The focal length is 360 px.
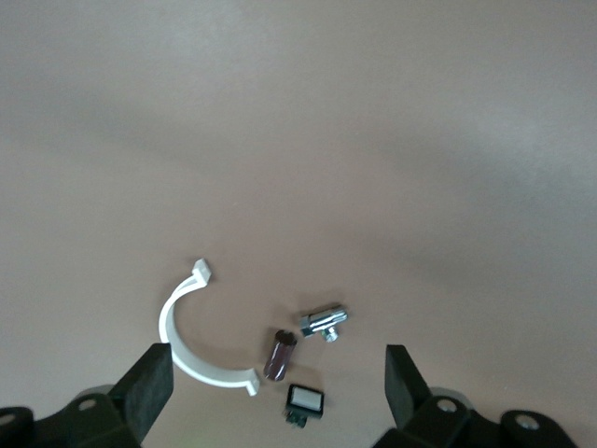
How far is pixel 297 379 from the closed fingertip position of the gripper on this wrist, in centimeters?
36.2

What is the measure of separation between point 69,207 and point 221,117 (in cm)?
22.0

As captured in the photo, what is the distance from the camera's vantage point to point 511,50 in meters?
0.34

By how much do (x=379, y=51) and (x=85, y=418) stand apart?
35.7 centimetres

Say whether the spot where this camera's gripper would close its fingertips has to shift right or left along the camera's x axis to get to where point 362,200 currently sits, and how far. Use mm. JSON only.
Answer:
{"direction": "right", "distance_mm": 77}

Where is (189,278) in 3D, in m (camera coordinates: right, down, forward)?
(-0.137, 0.062, 0.444)

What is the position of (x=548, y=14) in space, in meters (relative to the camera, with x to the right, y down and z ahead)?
(0.223, -0.193, 0.324)

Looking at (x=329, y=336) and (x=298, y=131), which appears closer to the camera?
(x=298, y=131)

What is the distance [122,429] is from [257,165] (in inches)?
12.83

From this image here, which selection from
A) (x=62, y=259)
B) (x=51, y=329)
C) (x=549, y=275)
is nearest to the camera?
(x=549, y=275)

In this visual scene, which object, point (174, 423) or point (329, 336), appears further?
point (174, 423)

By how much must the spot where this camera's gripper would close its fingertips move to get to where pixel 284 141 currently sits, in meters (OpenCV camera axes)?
(-0.007, -0.154, 0.218)

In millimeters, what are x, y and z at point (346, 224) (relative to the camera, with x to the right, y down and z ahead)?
(51, -4, 410)

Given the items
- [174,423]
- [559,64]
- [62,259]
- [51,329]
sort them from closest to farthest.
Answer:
1. [559,64]
2. [62,259]
3. [51,329]
4. [174,423]

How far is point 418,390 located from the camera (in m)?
0.12

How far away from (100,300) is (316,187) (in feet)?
1.06

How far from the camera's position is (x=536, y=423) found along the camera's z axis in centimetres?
9.3

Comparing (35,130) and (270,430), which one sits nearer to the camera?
(35,130)

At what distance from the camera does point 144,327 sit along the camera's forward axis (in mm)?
482

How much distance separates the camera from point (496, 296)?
0.43m

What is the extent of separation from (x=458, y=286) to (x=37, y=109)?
513 millimetres

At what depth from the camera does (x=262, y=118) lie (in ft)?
1.23

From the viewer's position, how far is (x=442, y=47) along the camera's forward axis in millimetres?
339

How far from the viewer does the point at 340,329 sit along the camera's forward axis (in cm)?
46.1

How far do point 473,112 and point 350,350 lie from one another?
1.038 ft

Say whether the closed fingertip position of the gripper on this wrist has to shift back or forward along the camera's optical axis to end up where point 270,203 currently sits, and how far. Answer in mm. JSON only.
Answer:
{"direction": "forward", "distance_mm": 243}

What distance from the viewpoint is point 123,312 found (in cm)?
47.7
